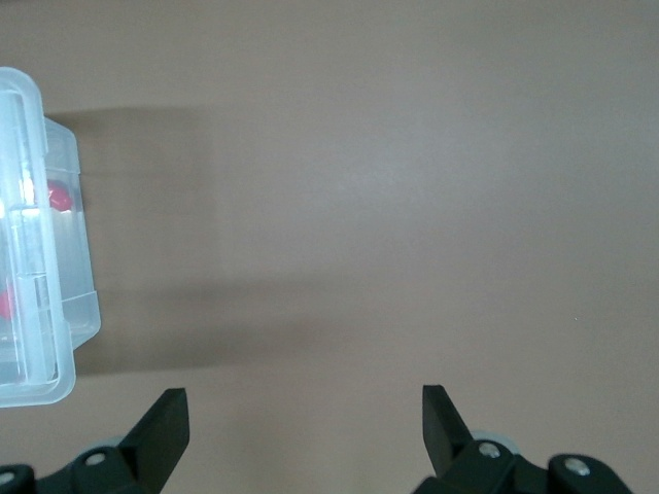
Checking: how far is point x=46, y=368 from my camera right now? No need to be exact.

49 centimeters

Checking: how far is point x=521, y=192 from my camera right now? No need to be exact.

63 centimeters

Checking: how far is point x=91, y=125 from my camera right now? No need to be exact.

62 centimeters

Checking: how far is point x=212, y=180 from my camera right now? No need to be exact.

63 centimeters

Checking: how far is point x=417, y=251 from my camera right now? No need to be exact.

64 centimeters

